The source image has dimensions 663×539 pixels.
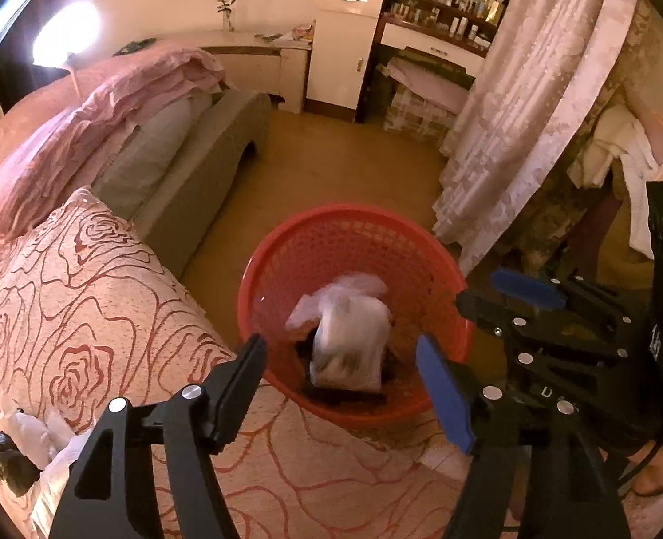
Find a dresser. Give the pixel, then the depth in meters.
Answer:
[340, 41], 0.934 meters

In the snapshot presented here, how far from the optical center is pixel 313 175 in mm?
1069

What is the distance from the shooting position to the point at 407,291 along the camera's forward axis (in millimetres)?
289

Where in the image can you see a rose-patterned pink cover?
[74,295]

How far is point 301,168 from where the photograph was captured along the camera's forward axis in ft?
3.546

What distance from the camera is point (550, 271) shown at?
0.729 metres

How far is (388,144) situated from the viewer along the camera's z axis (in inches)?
49.47

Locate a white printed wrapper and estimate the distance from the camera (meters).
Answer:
(347, 330), 0.220 meters

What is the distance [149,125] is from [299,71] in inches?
35.24

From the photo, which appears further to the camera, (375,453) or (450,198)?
(450,198)

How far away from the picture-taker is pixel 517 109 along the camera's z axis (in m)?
0.473

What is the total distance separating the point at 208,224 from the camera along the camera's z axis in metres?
0.859

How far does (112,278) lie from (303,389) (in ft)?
0.584

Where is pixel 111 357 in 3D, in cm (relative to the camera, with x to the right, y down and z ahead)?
(-14.3, 5.6, 12.7)

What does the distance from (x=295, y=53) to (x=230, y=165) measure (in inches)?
28.33

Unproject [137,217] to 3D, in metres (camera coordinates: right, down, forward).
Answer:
(-0.501, -0.133, 0.570)

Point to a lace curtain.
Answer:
(518, 121)

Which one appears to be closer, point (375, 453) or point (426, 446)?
point (375, 453)

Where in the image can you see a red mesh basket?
[274, 259]

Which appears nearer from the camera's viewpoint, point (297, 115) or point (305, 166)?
point (305, 166)

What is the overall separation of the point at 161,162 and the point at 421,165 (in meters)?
1.095

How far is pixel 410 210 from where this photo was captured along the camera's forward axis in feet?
3.388
